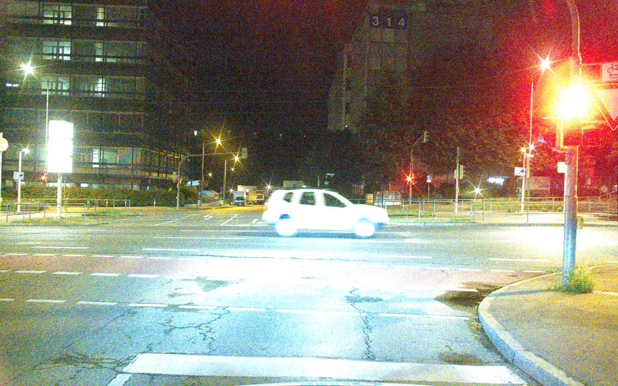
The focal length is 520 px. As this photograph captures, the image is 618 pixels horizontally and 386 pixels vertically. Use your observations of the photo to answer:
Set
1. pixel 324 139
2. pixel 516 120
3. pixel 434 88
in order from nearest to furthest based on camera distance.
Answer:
1. pixel 516 120
2. pixel 434 88
3. pixel 324 139

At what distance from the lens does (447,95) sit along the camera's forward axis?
53.6 metres

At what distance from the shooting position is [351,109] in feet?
245

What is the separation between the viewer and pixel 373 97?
63.5 meters

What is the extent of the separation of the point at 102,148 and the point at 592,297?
191 ft

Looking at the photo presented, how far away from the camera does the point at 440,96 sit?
53.8m

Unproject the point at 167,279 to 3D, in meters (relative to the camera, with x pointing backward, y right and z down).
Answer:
(-9.07, -2.56, 1.49)

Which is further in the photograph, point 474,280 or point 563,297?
point 474,280

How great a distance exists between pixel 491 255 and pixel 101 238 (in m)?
12.2

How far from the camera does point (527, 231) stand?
20.2m

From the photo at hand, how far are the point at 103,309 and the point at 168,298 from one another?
102cm

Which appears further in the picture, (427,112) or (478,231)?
(427,112)

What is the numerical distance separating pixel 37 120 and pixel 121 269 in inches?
2208

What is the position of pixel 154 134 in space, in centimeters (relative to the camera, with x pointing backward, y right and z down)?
(-6111, -1870, -617)

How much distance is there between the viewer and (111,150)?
194ft

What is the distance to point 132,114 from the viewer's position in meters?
58.8

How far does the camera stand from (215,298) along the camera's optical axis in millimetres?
7618

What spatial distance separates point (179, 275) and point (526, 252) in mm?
9861

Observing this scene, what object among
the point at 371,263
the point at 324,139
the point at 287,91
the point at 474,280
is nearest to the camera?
the point at 474,280

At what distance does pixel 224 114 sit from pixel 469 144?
32112mm

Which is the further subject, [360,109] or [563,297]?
[360,109]

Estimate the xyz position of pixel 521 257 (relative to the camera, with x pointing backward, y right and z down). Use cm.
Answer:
(-1355, 541, 169)

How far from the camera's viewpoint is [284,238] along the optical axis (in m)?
17.4
